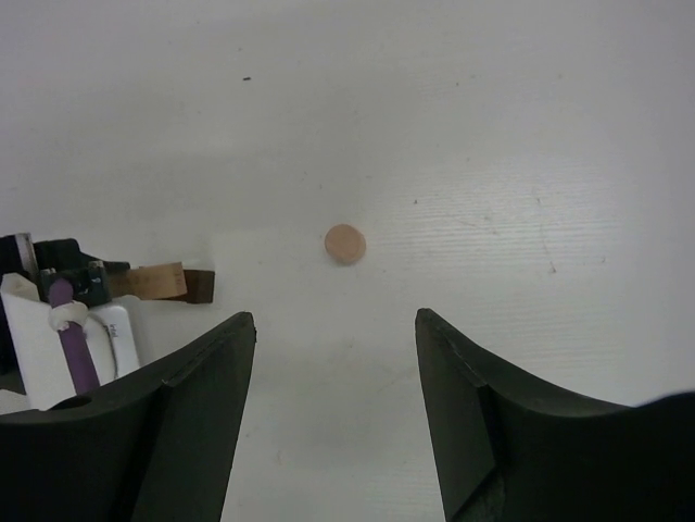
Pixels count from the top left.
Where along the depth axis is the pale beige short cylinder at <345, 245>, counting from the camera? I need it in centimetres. 34.4 cm
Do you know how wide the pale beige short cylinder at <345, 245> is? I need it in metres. 0.033 m
